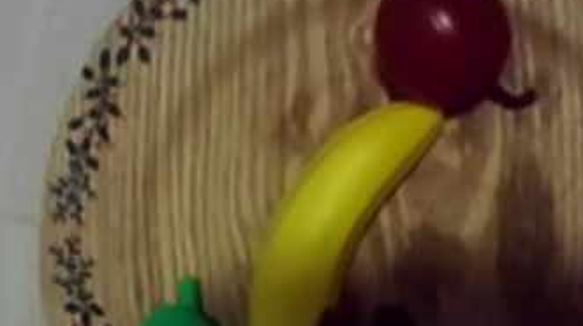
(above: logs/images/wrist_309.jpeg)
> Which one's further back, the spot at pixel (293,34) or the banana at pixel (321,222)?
The spot at pixel (293,34).
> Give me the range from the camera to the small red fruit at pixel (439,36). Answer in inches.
9.1 inches.
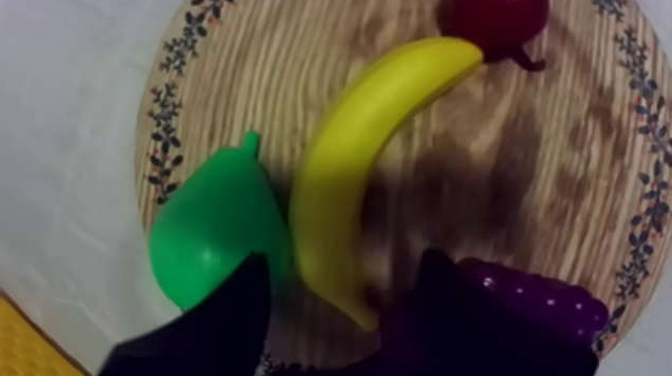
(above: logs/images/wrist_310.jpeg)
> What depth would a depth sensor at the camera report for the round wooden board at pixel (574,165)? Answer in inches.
7.7 inches.
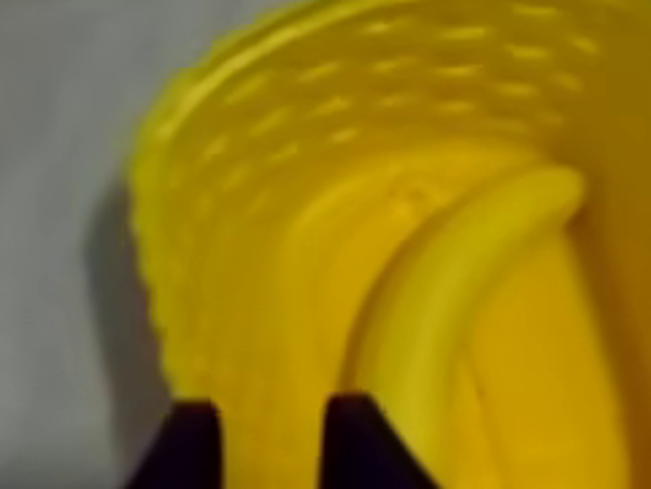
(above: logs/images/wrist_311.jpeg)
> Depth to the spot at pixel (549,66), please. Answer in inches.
15.2 inches.
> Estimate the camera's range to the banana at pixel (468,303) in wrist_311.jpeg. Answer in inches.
16.4 inches.
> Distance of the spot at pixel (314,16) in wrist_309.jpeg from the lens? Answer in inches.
11.4 inches.
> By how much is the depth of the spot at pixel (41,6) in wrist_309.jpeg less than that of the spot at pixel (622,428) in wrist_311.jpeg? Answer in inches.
2.4 inches.
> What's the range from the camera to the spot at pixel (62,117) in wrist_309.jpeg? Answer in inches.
12.4 inches.
